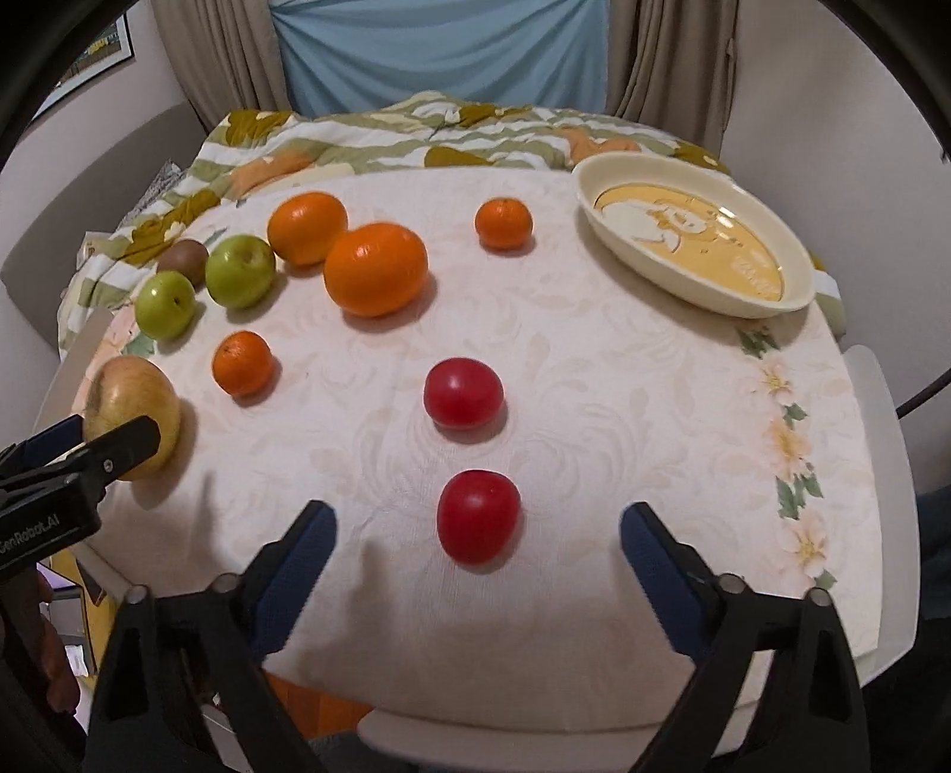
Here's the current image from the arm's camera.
Would you be wrong to say the pale cloth at pixel (x=635, y=395) is in neither the centre nor the right of the picture? yes
If someone looks at a mirrored copy of this photo, which side, left or right, should they search for the pale cloth at pixel (x=635, y=395)? left
